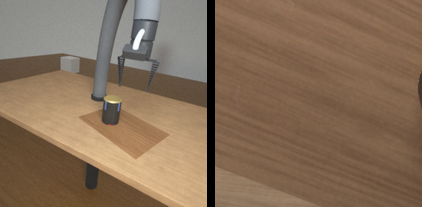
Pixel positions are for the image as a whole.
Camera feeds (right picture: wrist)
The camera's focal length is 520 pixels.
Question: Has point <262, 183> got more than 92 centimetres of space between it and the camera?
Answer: Nope

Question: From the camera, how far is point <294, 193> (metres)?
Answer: 0.378 metres

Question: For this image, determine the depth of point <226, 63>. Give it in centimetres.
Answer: 33.1 centimetres

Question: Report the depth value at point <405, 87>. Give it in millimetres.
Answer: 334 millimetres

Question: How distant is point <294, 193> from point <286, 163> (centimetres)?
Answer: 2.7 centimetres

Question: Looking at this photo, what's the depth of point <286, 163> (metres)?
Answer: 0.366 metres

